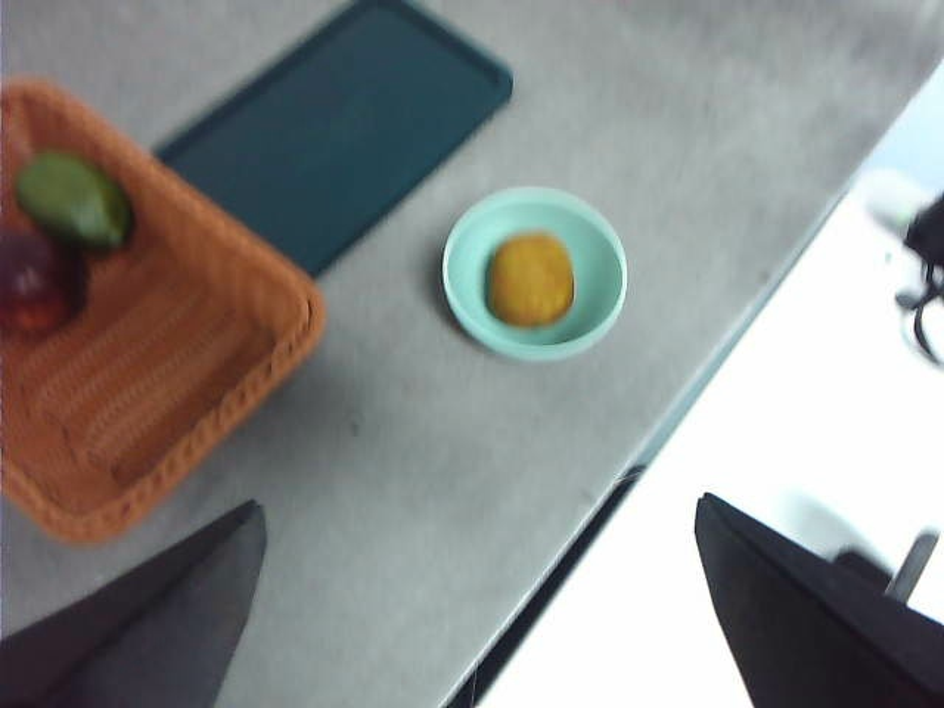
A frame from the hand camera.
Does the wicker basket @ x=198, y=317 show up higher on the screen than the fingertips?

yes

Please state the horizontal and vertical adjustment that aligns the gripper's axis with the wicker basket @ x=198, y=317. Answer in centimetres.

left by 19 centimetres and down by 6 centimetres

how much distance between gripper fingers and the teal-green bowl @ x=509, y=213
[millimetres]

about 365 millimetres

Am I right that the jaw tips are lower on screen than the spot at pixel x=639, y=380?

yes

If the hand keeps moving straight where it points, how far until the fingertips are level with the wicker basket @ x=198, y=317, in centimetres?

about 33 centimetres

